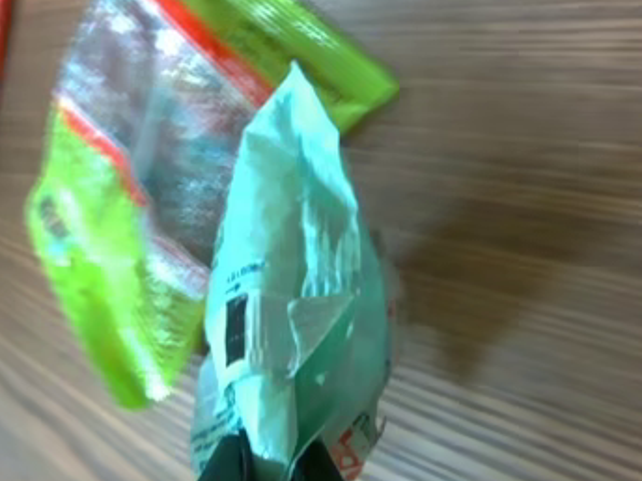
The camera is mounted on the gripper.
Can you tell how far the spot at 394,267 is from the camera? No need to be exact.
Around 20 centimetres
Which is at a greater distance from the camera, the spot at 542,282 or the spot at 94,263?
The spot at 94,263
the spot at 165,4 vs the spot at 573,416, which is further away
The spot at 165,4
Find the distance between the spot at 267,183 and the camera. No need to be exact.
Around 9 centimetres
